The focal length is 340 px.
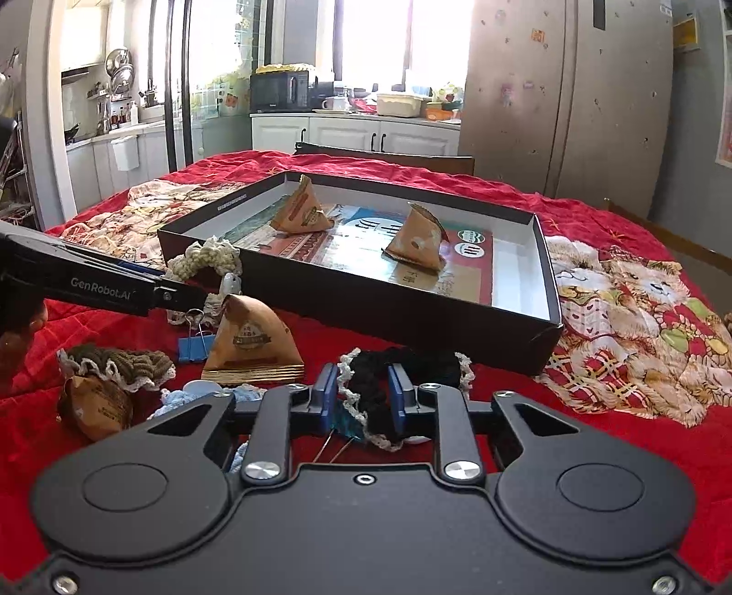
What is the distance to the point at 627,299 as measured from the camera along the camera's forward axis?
27.0cm

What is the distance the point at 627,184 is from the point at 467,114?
746 millimetres

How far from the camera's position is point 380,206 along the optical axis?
39.4 cm

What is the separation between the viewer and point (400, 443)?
5.65 inches

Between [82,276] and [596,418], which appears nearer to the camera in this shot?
[82,276]

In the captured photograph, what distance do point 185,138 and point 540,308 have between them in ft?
6.703

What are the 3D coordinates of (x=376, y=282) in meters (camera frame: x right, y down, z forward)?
(0.007, -0.004, 0.198)

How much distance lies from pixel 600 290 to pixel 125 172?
3.387 metres

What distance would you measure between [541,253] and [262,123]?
2138 millimetres

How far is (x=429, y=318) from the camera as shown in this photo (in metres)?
0.197

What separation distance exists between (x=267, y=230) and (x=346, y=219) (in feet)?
0.282

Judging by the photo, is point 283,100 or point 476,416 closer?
point 476,416

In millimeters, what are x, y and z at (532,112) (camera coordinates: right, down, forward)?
(667, -700, 1105)

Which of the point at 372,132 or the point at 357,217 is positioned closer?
the point at 357,217

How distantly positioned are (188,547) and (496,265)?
30.8cm

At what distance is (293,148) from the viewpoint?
77.31 inches

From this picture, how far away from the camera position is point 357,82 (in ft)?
6.711

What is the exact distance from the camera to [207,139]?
186.7cm

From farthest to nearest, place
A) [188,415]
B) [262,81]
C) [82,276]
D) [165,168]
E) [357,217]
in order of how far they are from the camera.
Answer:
[165,168], [262,81], [357,217], [82,276], [188,415]

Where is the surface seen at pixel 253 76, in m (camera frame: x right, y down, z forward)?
(-0.725, -1.388, 1.837)

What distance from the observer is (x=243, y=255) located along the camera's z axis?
0.230 meters

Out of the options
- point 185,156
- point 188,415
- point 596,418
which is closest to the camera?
point 188,415

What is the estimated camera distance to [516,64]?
1029 millimetres
